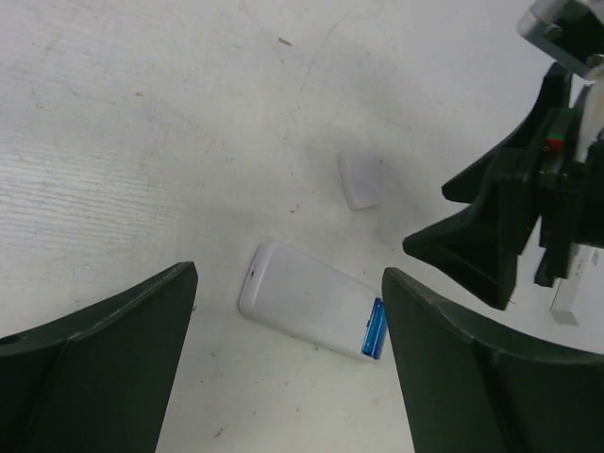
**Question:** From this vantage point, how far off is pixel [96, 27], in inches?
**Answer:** Estimated at 8.3in.

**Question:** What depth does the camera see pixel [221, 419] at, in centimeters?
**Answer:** It's roughly 23.1cm from the lens.

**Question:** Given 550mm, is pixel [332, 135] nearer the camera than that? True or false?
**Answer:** True

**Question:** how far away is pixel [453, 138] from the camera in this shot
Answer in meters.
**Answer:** 0.395m.

